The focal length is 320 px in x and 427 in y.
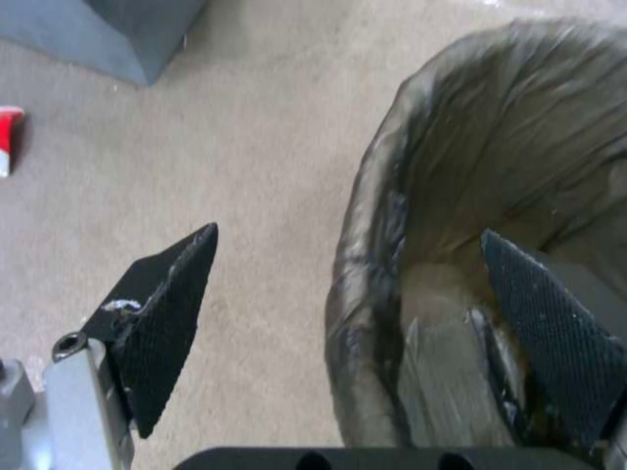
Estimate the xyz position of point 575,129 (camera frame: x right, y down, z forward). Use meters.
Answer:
(0.171, -0.054, 0.208)

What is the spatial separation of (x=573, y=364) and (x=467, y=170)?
0.189 m

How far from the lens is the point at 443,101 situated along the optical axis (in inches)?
7.19

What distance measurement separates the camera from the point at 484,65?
18.3 cm

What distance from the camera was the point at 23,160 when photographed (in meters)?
0.487

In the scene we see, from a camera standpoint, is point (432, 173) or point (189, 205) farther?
point (189, 205)

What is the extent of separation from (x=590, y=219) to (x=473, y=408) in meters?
0.188

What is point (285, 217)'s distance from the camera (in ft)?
1.468

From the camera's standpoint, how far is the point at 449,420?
1.136 feet

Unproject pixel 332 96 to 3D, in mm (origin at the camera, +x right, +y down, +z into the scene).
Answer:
(33, -177, 529)

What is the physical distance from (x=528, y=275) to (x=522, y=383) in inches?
12.78

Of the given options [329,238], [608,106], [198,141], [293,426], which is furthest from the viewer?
[198,141]

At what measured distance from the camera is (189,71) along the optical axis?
553 millimetres

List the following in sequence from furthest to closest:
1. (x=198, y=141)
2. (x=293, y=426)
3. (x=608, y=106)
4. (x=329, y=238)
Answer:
1. (x=198, y=141)
2. (x=329, y=238)
3. (x=293, y=426)
4. (x=608, y=106)

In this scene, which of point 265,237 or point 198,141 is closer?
point 265,237

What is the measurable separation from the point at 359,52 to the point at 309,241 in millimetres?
295

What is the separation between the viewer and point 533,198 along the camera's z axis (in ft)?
0.842

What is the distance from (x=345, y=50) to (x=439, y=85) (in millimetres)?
438

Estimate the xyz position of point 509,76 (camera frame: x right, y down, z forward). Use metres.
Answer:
(0.117, -0.073, 0.191)

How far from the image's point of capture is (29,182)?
0.473 meters

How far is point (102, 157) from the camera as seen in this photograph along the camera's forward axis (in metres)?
0.490

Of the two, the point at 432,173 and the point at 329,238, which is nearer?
the point at 432,173

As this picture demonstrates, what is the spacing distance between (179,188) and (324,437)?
1.062 ft
